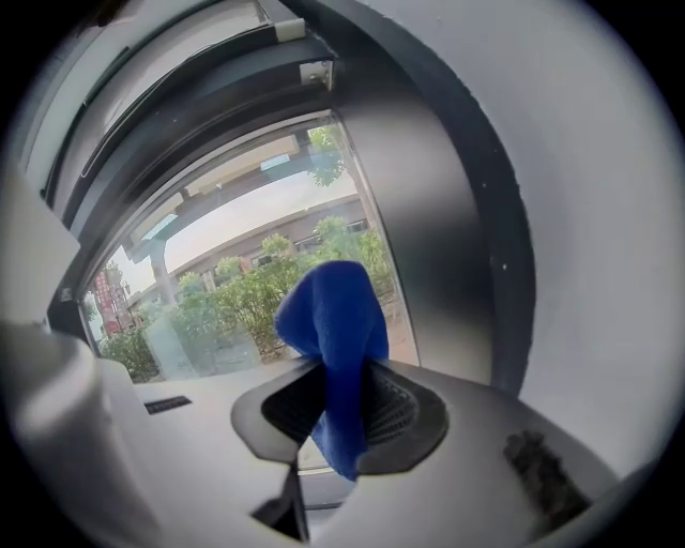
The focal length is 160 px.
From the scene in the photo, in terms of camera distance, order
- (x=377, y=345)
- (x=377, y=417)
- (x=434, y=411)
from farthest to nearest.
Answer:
(x=377, y=345)
(x=377, y=417)
(x=434, y=411)

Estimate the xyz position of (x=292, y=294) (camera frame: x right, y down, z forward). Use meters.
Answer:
(-0.038, 0.014, 0.113)

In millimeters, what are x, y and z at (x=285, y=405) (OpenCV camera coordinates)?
(-28, 60, 61)

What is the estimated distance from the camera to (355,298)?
102mm

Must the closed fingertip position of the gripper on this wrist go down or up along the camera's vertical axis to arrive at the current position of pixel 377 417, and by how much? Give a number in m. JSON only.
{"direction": "down", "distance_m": 0.030}

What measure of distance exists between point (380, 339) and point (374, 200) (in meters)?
0.134

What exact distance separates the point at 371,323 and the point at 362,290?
0.074ft

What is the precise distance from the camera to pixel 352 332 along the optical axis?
0.309 ft

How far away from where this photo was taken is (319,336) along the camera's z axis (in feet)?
0.318

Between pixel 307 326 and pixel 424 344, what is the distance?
5.29 inches

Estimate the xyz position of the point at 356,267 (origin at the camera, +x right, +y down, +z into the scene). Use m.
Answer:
(0.008, -0.006, 0.109)

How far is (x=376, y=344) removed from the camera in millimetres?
103

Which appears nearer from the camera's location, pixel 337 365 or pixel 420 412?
pixel 420 412

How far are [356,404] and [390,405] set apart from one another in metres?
0.028

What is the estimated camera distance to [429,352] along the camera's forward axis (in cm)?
15.9

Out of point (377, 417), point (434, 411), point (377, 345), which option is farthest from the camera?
point (377, 345)

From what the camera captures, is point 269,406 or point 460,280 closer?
point 269,406

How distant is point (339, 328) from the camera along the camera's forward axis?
0.095 meters

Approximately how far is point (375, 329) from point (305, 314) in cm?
4.9

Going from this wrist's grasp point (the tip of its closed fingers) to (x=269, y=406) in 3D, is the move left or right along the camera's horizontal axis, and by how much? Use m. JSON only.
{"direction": "left", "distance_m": 0.024}

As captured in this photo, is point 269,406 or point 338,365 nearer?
point 269,406

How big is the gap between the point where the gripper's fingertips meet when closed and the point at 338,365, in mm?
20

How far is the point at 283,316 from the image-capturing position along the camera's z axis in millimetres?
113

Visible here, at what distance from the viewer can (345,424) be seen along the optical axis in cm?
8.2

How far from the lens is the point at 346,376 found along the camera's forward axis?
86 millimetres

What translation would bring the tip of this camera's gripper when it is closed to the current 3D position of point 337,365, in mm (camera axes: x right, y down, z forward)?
(3, -1, -19)
